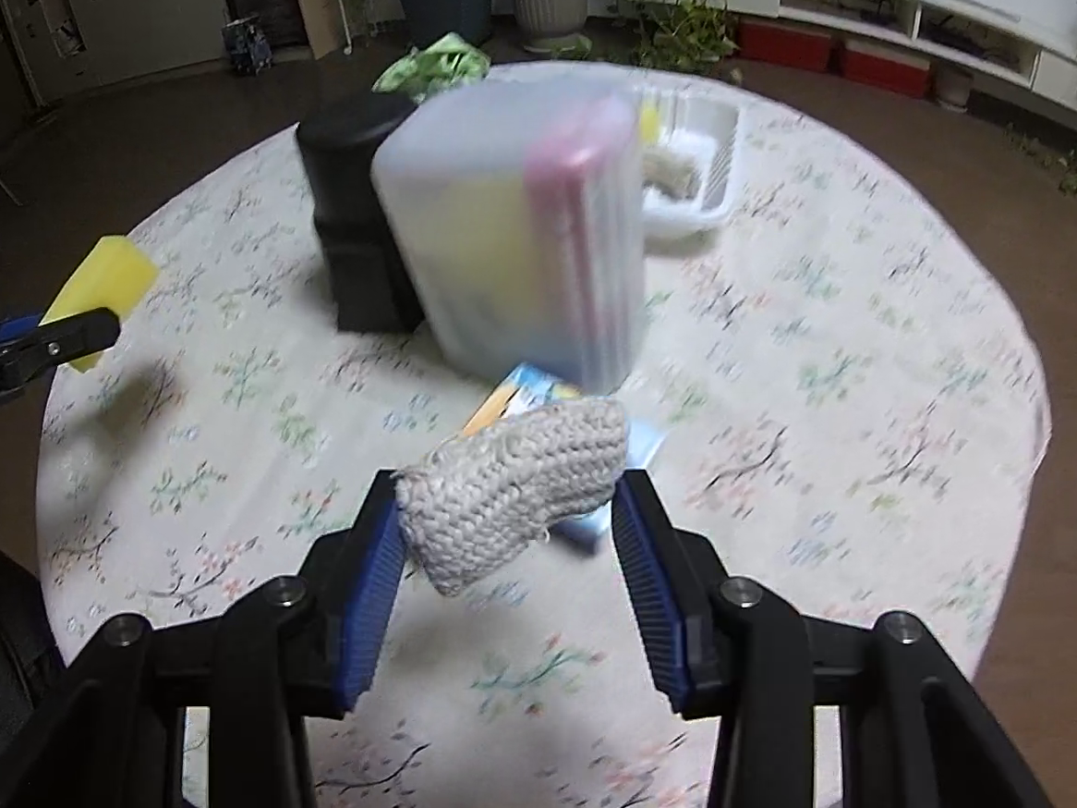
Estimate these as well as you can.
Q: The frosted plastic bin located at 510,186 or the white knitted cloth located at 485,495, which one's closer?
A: white knitted cloth
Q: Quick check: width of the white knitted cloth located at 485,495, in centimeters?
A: 2.5
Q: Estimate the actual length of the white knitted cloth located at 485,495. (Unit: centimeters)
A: 5.1
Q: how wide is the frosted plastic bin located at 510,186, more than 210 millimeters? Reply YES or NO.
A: NO
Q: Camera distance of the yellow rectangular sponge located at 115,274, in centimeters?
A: 21.5
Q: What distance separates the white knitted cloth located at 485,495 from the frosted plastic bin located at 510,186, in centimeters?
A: 12.6
